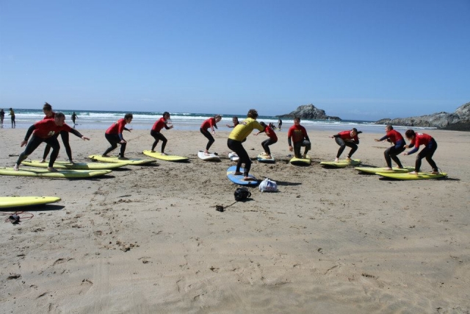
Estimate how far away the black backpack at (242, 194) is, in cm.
664.1
